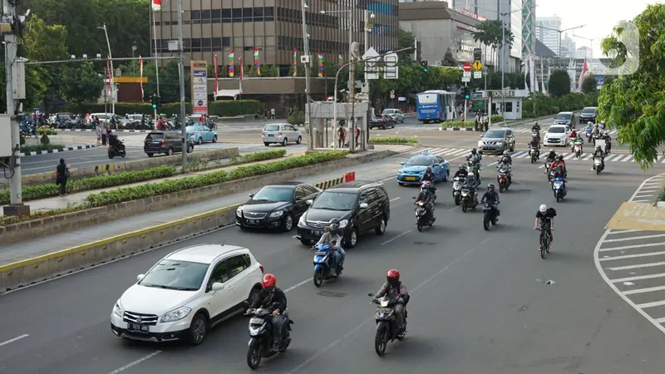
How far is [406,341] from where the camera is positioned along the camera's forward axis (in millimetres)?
14258

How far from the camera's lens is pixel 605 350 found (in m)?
13.6

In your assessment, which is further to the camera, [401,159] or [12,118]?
[401,159]

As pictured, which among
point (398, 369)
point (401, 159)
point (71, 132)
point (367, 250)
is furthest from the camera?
point (71, 132)

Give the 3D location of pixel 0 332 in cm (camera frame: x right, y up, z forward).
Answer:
(-595, -260, 1473)

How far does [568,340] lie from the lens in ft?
46.6

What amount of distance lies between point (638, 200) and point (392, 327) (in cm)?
2226

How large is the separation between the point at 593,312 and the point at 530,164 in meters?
32.4

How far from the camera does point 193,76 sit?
42.9 metres

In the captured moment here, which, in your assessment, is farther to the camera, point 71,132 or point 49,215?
point 71,132

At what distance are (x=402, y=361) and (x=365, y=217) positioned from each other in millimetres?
10911

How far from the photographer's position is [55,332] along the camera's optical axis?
1464 cm

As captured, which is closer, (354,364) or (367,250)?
(354,364)

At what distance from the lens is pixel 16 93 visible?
937 inches

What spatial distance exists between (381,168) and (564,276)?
26.8 meters

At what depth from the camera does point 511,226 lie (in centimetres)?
2662

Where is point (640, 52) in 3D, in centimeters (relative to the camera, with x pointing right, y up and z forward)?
(747, 326, 1994)

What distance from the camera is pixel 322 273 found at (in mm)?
18359

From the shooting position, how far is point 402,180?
3744 centimetres

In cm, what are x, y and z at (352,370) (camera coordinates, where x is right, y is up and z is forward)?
(30, -281, 1259)

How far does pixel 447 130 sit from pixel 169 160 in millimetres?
37862

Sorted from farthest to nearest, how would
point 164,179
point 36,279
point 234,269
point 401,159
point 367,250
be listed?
point 401,159
point 164,179
point 367,250
point 36,279
point 234,269

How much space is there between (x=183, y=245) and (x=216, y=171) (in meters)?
12.3
